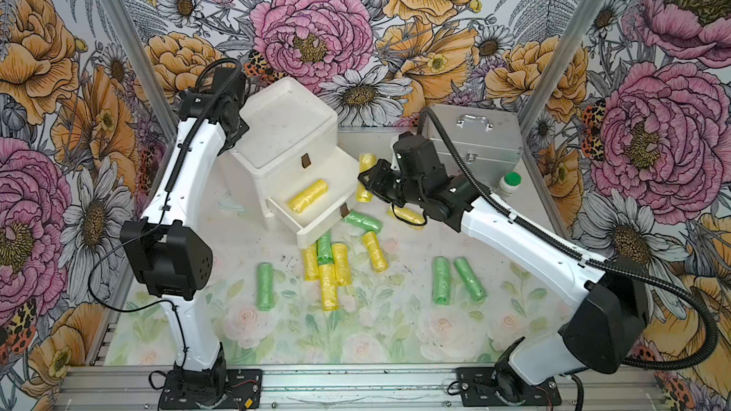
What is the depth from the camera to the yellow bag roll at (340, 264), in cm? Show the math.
Actual size ≈ 10.7 cm
Edges: (340, 242), (340, 285)
Size in pixels = 285 - 242 = 43 px
Focal length ≈ 370 px
Distance = focal length × actual size / size in pixels = 370 × 10.7 / 43 = 92.1 cm
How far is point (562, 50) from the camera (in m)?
1.028
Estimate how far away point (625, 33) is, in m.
0.841
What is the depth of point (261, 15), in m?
0.968
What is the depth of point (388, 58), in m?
1.068
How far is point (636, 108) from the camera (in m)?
0.812
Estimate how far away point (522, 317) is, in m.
0.853
